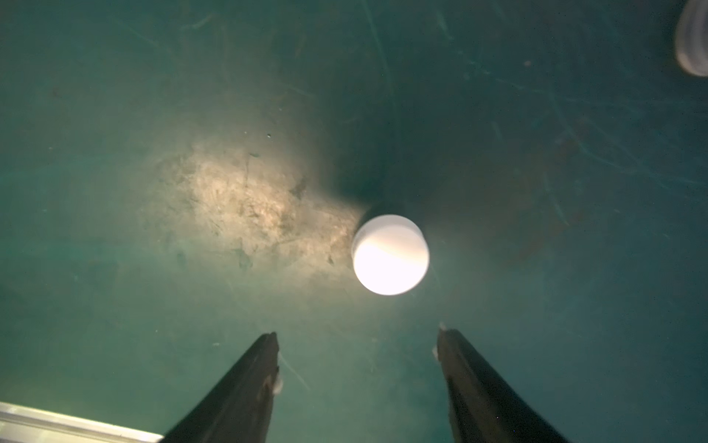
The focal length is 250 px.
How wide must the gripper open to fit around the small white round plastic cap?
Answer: Looks like 3.9 cm.
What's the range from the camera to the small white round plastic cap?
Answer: Approximately 12.7 cm.
